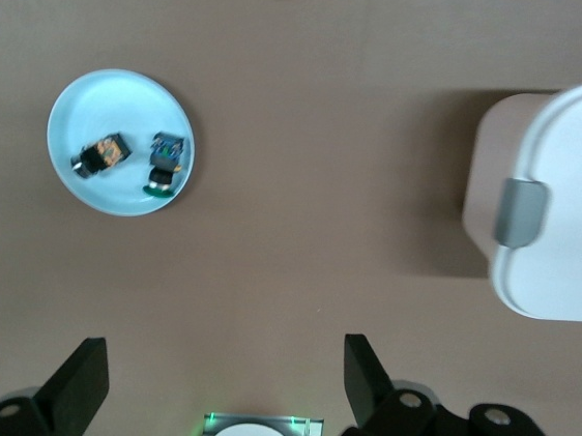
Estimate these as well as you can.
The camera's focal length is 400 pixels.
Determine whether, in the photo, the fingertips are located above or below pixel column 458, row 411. above
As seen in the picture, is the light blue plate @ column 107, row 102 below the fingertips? no
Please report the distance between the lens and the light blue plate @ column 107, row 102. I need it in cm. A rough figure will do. 50
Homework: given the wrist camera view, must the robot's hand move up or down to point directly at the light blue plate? up
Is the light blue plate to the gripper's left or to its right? left
